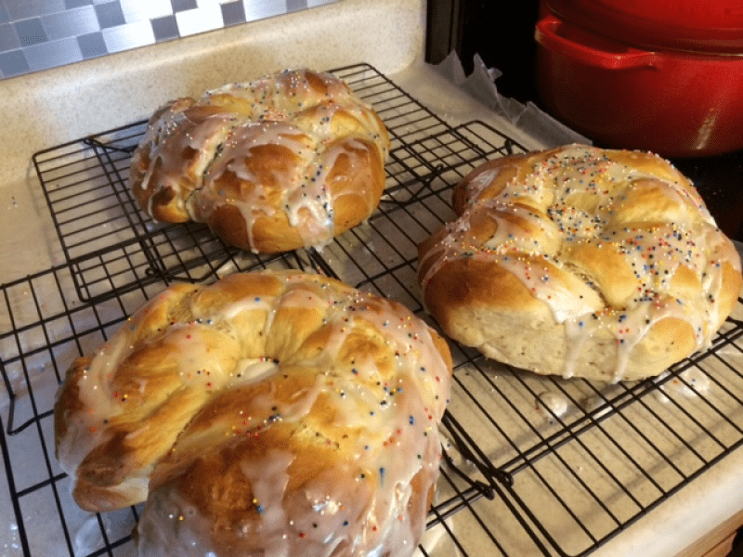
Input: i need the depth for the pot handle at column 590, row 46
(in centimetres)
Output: around 78.9 cm
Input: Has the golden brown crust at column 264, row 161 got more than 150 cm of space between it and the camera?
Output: no
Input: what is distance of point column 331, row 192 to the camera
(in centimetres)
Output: around 76.1 cm
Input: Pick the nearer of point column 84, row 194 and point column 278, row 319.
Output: point column 278, row 319
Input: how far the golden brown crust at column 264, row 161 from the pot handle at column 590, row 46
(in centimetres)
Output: around 29.6 cm
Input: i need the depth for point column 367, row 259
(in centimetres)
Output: around 78.4 cm
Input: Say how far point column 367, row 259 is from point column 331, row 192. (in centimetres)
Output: around 6.7 cm
